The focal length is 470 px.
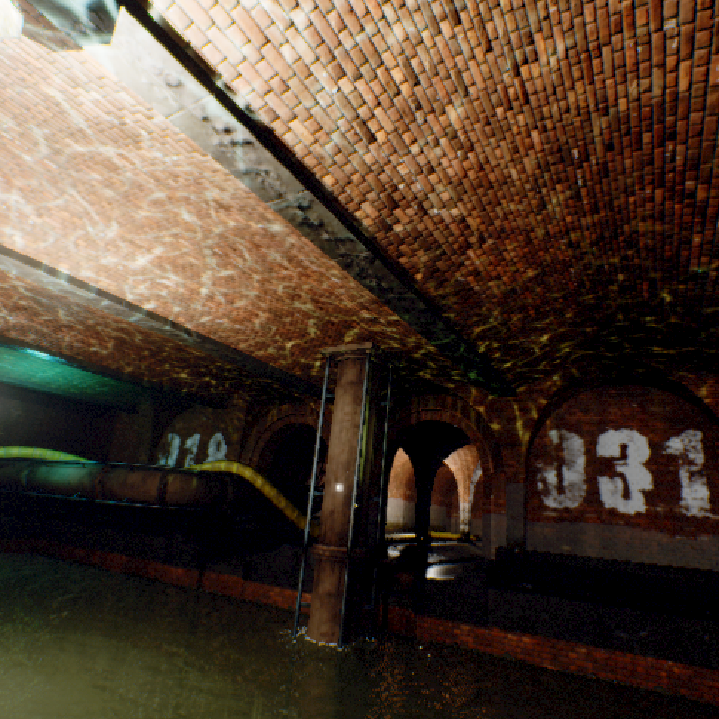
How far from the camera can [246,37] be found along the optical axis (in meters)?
3.62

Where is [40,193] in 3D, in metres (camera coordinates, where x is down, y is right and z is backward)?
(-2.10, -4.01, -6.21)

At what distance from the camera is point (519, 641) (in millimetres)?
8984

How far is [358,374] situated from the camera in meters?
10.6

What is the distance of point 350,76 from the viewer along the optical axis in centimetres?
395

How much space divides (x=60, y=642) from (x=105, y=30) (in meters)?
18.8

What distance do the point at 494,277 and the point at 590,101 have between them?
3049 mm

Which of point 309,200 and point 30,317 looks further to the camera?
point 30,317

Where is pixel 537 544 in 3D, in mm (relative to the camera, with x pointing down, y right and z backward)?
(4520, 4364, -11349)

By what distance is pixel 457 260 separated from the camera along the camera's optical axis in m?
6.41

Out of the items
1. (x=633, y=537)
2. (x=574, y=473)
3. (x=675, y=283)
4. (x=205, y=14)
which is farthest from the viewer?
(x=574, y=473)

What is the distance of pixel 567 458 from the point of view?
1159 cm

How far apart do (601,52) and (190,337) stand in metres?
8.29

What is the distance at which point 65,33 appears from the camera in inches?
138

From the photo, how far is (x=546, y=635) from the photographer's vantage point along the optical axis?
8.72 meters

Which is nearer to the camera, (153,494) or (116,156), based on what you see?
(116,156)

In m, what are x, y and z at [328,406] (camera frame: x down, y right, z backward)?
(1.47, -0.93, -14.72)

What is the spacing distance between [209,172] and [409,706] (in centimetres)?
1072

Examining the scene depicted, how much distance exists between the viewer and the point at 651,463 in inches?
418

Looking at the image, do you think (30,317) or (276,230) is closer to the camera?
(276,230)

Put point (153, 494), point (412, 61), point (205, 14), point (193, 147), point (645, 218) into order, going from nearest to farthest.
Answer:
point (205, 14)
point (412, 61)
point (193, 147)
point (645, 218)
point (153, 494)

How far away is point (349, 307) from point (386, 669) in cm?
799

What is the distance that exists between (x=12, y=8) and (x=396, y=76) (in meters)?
2.58
